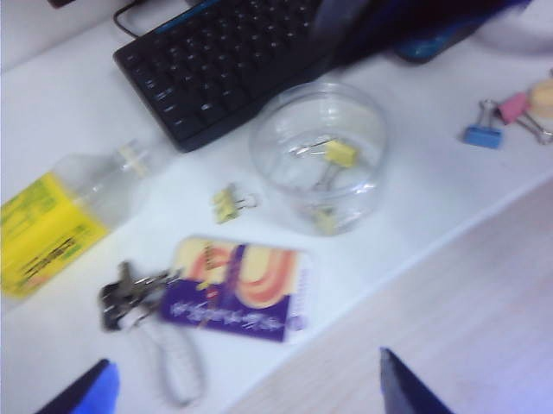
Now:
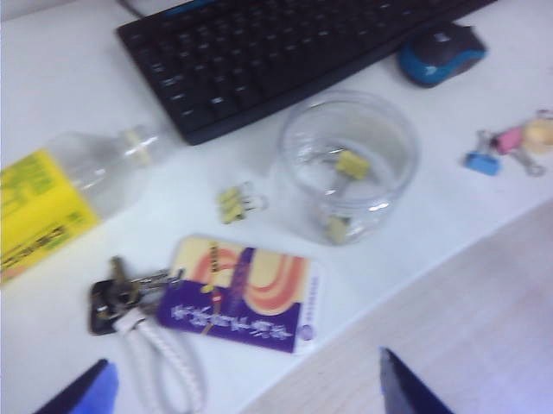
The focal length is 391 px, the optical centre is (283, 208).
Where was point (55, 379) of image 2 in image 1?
[75, 373]
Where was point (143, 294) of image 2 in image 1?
[146, 294]
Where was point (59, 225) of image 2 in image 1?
[68, 237]
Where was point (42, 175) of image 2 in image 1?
[47, 195]
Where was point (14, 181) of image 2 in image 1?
[25, 203]
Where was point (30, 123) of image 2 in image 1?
[51, 149]
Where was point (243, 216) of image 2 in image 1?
[236, 214]
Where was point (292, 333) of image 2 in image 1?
[283, 324]
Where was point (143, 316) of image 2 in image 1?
[144, 315]
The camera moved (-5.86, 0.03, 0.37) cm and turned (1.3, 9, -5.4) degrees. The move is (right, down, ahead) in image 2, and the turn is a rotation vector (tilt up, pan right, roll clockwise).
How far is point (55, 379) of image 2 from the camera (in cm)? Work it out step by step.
Match in image 1: (75, 373)
Lens distortion: small
Without the rotation = (75, 373) rotated by (-1.3, -9, 5.4) degrees = (-32, 376)
Parallax in x = -32 - 55 = -87 px
Pixels from centre = -32 - 283 = -315 px
Depth = (focal length · move right - pixels from centre · move ahead) / parallax = (391 · (-5.86) - (-315) · 0.37) / (-87) = (-2291.26 - (-116.55)) / (-87) = -2174.71 / (-87) = 25.0 cm
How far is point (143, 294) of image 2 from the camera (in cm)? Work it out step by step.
Match in image 1: (146, 294)
Lens distortion: small
Without the rotation = (146, 294) rotated by (-1.3, -9, 5.4) degrees = (63, 293)
Parallax in x = 63 - 143 = -80 px
Pixels from centre = 63 - 283 = -220 px
Depth = (focal length · move right - pixels from centre · move ahead) / parallax = (391 · (-5.86) - (-220) · 0.37) / (-80) = (-2291.26 - (-81.4)) / (-80) = -2209.86 / (-80) = 27.6 cm
